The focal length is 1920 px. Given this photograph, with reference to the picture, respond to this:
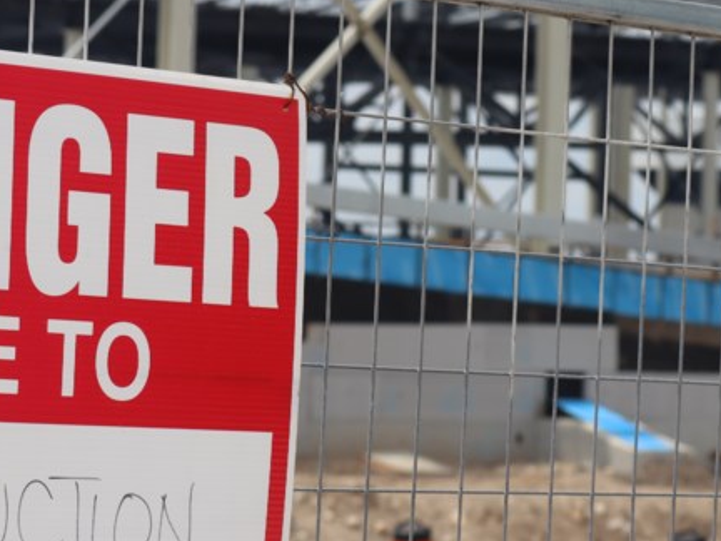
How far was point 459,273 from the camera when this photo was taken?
21.8 metres

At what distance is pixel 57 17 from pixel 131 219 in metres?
26.0

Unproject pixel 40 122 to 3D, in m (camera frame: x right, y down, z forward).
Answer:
(-0.56, -0.26, 3.37)

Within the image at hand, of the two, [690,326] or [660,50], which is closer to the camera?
[690,326]

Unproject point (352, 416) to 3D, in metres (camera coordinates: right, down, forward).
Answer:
(-0.07, 1.41, 18.68)

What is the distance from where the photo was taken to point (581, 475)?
1976 centimetres

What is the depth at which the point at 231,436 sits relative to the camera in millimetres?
3560

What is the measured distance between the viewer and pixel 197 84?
3.51m

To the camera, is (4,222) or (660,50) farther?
(660,50)

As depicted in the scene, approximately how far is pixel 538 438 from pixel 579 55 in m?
12.7

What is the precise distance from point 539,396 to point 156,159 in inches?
729

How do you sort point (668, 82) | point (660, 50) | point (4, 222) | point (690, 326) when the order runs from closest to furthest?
point (4, 222)
point (690, 326)
point (660, 50)
point (668, 82)

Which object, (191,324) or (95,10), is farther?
(95,10)

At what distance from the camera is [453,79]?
33.5 meters

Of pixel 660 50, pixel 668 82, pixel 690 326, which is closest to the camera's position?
pixel 690 326

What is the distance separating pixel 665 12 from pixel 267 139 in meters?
0.99

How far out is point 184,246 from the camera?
3494mm

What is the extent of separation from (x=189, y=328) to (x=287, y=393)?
0.24 meters

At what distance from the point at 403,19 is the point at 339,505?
1527cm

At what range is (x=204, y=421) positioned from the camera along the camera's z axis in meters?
3.53

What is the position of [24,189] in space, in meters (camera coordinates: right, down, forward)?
(-0.59, -0.14, 3.36)

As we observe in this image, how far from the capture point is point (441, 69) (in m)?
33.2

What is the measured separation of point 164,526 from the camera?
139 inches
